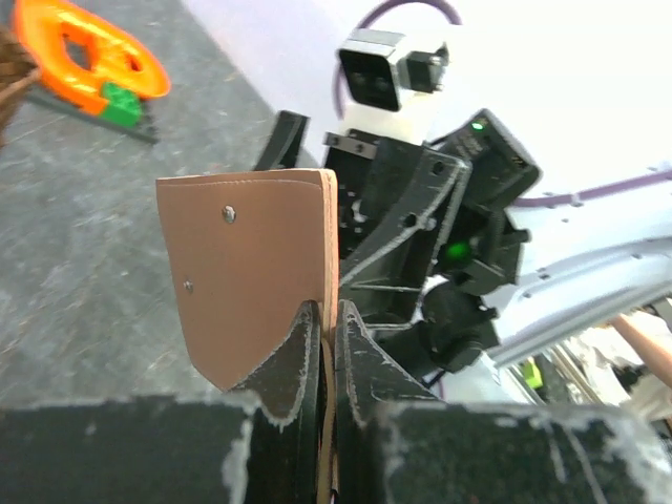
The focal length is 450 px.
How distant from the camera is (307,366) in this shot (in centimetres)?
9.1

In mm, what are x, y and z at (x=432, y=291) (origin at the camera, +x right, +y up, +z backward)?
(110, -45, -519)

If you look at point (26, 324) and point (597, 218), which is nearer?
point (26, 324)

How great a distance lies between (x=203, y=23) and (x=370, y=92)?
1.913ft

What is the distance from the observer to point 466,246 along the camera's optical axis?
365 mm

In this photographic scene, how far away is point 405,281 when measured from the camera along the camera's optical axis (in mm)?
263

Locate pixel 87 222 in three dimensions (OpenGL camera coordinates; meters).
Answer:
(-0.193, 0.023, -0.350)

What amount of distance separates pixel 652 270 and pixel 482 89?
0.37 meters

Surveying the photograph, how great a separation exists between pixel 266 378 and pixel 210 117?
55.2cm

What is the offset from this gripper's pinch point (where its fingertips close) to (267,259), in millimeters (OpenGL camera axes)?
(-21, 16, -6)

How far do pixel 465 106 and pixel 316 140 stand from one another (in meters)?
0.25

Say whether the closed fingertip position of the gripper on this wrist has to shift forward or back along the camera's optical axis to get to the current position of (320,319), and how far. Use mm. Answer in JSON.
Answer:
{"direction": "back", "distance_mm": 25}

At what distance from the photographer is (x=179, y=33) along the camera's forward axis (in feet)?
2.11

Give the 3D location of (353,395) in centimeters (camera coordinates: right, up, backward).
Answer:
(0.3, -2.4, -7.5)

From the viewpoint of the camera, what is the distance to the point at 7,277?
0.923 ft

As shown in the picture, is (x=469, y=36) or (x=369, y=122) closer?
(x=369, y=122)

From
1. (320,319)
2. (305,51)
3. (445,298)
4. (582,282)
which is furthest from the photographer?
(305,51)

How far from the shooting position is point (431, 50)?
10.43 inches

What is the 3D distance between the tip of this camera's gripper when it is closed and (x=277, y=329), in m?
0.02

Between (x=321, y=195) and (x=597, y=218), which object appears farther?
(x=597, y=218)

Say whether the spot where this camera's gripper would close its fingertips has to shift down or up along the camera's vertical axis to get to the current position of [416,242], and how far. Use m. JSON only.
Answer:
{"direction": "up", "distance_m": 0.025}

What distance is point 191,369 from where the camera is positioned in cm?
34.7

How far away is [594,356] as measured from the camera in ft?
4.65

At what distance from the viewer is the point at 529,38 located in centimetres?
64.2

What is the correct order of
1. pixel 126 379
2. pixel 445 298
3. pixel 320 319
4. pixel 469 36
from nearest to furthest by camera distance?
pixel 320 319
pixel 126 379
pixel 445 298
pixel 469 36

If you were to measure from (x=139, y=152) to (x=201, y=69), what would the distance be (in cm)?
25.0

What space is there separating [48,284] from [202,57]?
46.8 centimetres
